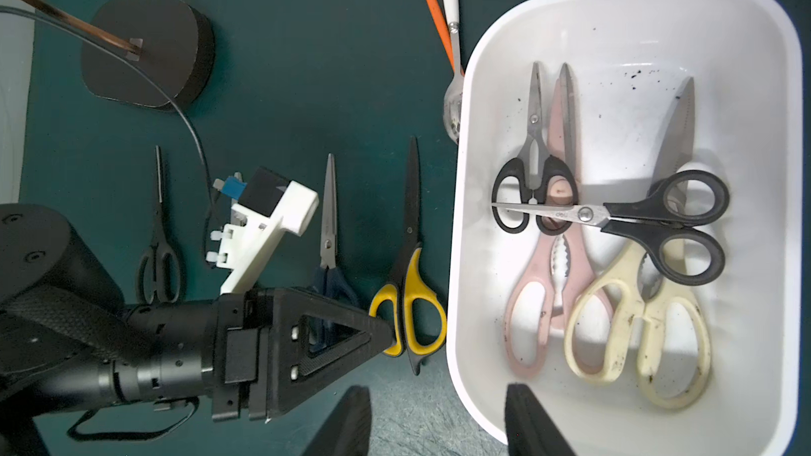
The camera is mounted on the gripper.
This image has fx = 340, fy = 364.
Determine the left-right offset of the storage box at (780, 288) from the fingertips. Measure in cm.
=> I'd say 16.3 centimeters to the right.
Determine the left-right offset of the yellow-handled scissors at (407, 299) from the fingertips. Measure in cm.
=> I'd say 1.9 centimeters to the left.
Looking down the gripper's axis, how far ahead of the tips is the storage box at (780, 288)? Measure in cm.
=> 6.8 centimeters along the approach axis.
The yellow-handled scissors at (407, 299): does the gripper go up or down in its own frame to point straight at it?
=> You'd move down.
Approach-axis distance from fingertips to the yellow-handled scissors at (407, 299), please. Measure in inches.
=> Looks like 6.2 inches.
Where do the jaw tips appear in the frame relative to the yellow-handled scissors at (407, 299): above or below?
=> In the frame, the jaw tips are below the yellow-handled scissors at (407, 299).
